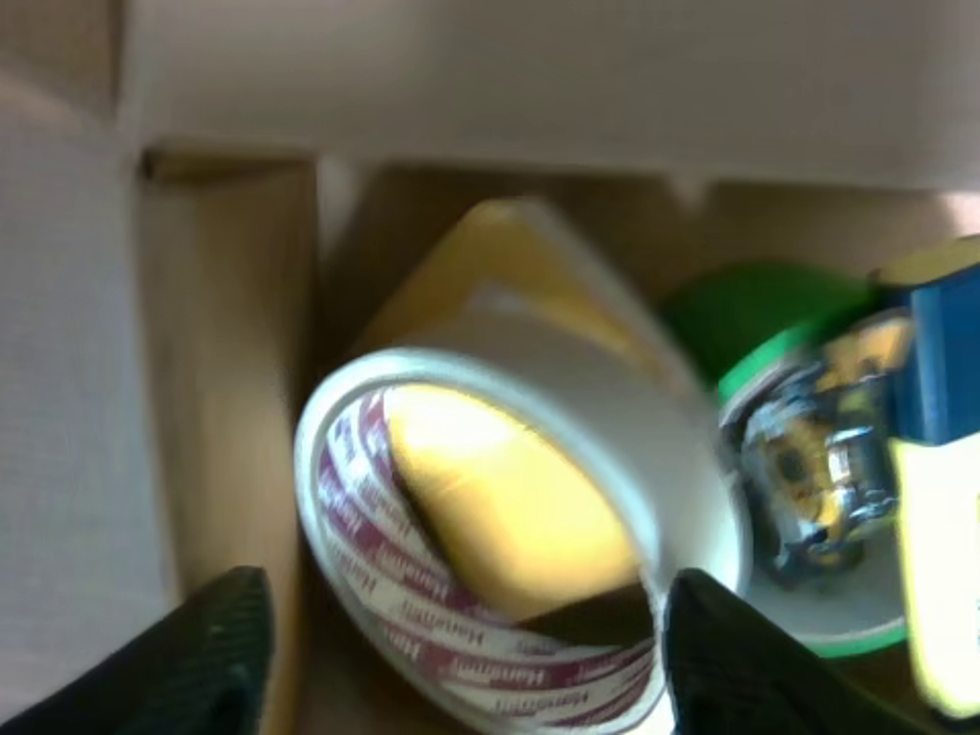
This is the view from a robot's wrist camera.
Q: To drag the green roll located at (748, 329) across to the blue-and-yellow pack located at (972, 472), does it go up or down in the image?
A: down
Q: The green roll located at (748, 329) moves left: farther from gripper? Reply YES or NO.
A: NO.
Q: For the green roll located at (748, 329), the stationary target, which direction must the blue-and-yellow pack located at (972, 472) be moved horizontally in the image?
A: left
